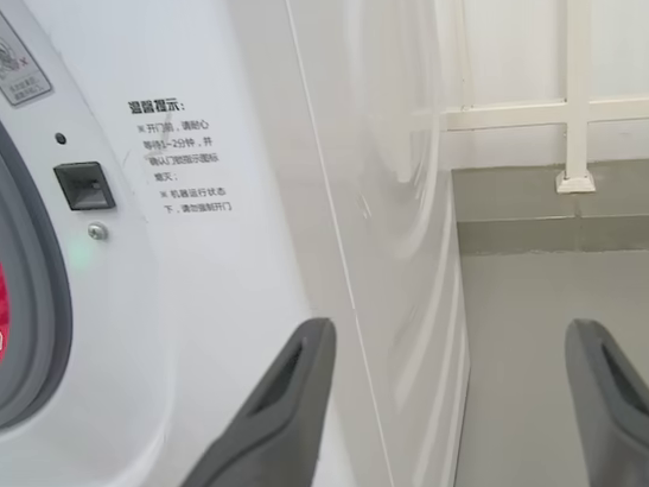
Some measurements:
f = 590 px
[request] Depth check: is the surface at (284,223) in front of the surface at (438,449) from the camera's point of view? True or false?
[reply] True.
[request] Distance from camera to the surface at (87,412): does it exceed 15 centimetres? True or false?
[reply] True.
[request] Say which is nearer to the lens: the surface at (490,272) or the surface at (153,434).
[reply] The surface at (153,434).
